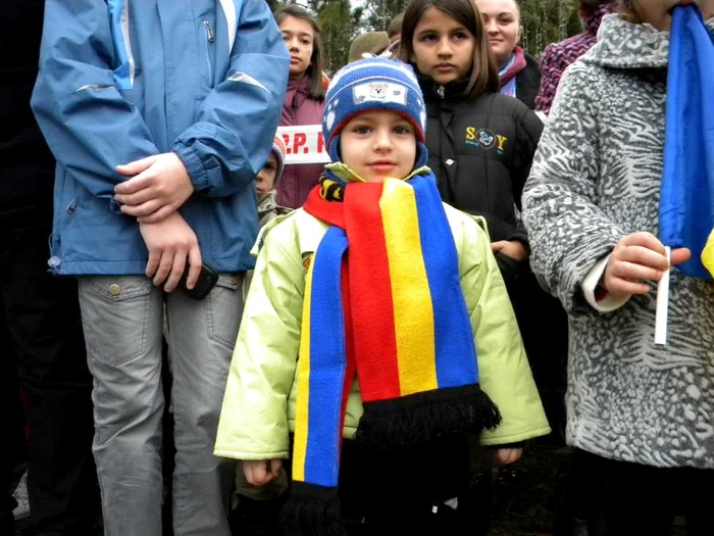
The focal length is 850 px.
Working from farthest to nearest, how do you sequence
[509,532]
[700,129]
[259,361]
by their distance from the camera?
1. [509,532]
2. [259,361]
3. [700,129]

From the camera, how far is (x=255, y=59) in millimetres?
2457

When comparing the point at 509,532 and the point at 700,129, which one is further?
the point at 509,532

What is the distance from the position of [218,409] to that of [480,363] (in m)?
0.76

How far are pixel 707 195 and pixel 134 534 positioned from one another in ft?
5.69

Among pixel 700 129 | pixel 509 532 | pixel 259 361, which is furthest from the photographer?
pixel 509 532

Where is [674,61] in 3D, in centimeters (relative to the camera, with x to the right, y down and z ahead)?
(68, -44, 181)

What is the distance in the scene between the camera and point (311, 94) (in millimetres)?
4293

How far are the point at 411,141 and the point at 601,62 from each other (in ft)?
2.09

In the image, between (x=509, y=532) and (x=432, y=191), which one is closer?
(x=432, y=191)

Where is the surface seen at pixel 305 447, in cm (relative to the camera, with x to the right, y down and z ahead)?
(-13, 44, 209)

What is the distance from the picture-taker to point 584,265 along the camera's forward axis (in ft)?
5.87

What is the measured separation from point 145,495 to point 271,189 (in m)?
1.61

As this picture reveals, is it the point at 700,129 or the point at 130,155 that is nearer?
the point at 700,129

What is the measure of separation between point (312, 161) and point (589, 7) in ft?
4.48

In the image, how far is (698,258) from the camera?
5.84 feet

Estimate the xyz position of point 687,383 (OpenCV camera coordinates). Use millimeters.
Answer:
(715, 249, 1826)

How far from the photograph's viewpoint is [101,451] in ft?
7.80

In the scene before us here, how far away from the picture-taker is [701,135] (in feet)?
5.92

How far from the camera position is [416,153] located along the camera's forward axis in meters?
2.49

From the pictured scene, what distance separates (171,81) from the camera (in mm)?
2367

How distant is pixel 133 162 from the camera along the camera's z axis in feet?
7.34

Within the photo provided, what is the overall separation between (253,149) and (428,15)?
92cm
